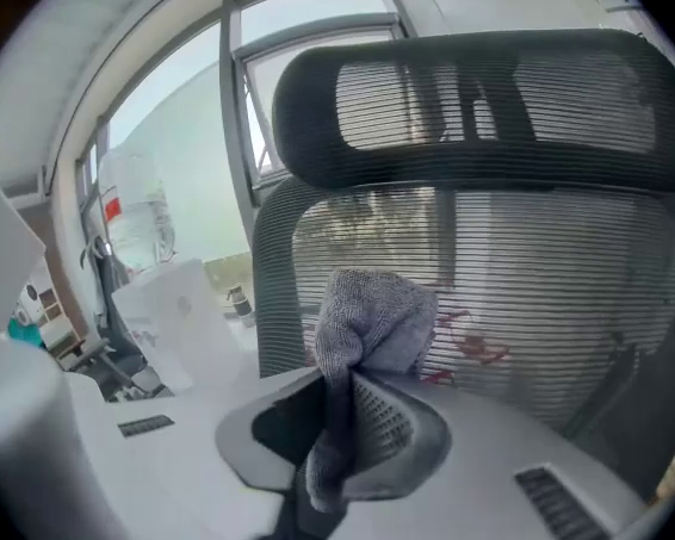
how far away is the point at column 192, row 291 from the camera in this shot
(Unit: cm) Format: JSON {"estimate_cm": 59.3}
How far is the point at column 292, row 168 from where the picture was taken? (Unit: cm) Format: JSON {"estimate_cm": 13.6}
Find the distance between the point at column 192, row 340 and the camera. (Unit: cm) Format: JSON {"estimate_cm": 55.8}
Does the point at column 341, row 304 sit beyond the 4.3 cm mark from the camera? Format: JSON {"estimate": true}
